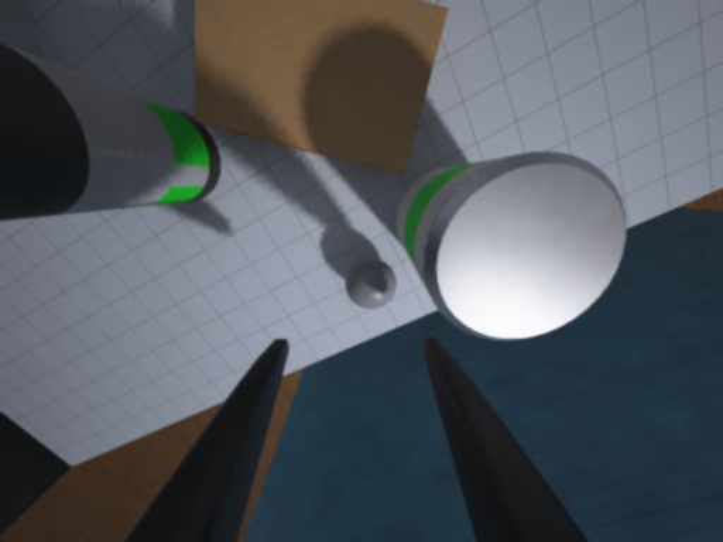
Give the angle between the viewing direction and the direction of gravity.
20 degrees

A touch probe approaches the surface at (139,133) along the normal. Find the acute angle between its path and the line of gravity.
90 degrees

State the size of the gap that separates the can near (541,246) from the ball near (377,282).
1.6 cm

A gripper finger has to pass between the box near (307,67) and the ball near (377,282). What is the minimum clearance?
6.2 cm

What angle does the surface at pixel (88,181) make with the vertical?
1 degree

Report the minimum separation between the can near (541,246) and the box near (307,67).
1.2 cm

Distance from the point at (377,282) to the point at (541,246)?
10.1 cm

